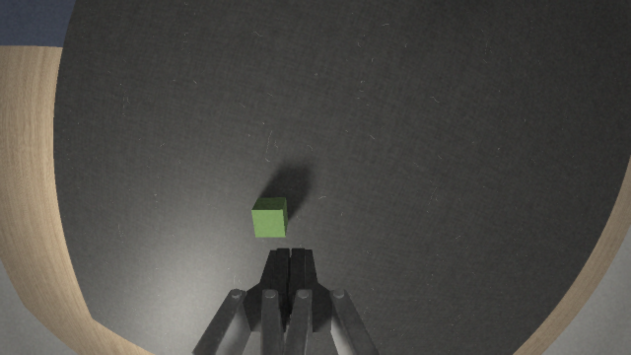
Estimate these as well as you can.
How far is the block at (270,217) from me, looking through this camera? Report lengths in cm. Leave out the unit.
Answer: 23
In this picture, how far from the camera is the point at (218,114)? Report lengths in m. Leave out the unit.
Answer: 0.23
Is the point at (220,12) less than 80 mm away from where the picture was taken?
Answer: no
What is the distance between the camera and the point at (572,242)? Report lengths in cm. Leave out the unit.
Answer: 30
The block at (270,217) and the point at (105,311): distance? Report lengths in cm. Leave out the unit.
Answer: 51
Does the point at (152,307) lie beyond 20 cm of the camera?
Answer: yes
